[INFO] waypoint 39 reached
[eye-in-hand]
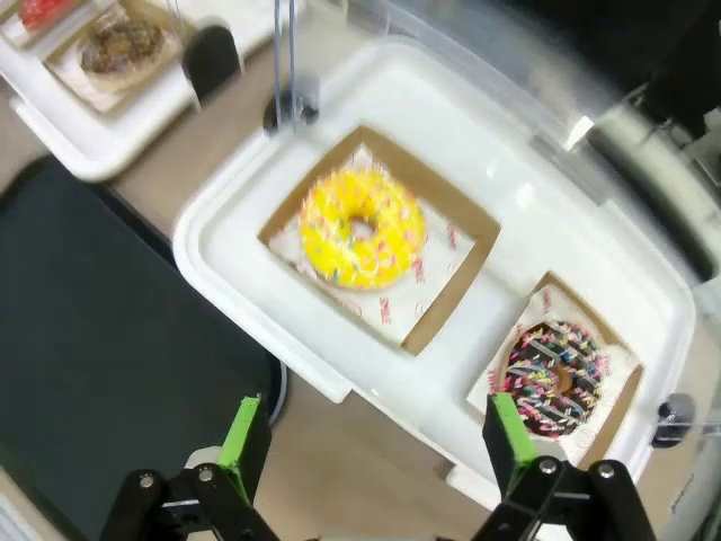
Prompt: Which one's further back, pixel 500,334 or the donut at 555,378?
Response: pixel 500,334

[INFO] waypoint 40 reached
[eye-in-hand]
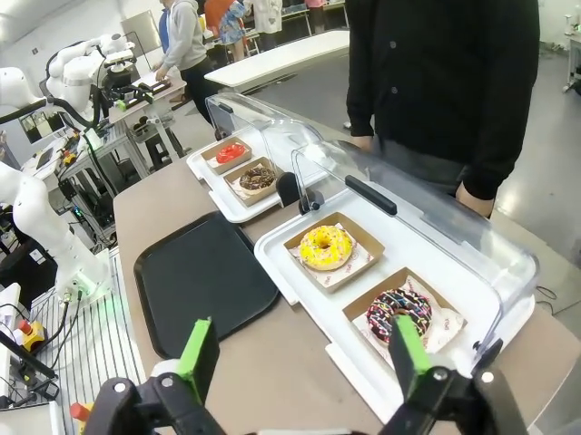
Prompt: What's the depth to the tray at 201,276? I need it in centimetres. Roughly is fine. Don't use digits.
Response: sixty-five centimetres

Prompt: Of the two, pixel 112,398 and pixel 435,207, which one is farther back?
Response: pixel 435,207

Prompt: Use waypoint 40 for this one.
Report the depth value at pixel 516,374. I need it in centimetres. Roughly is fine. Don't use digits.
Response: thirty-four centimetres

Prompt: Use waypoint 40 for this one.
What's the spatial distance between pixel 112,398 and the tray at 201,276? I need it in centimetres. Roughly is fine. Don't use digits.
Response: fifty-eight centimetres

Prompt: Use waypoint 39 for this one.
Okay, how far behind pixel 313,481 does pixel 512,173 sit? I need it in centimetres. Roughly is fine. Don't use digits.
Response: eight centimetres

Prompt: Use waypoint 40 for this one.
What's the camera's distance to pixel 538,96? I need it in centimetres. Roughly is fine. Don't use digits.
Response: two hundred forty-nine centimetres

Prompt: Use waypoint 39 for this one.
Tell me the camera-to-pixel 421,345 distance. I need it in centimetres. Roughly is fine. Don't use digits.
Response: twenty-nine centimetres

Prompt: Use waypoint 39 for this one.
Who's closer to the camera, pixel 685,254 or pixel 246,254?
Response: pixel 685,254

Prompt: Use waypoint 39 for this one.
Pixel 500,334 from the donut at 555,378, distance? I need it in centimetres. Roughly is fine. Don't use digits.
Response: six centimetres

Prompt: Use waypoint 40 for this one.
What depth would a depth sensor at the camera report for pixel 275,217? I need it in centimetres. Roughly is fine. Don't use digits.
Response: seventy-three centimetres

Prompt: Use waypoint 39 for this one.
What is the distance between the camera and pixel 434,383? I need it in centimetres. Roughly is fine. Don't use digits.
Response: thirty centimetres

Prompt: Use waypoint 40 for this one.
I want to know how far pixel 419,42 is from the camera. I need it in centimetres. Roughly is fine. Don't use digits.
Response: fifty centimetres

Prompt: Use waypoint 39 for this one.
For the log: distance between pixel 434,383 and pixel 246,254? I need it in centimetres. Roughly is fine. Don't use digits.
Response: seventeen centimetres

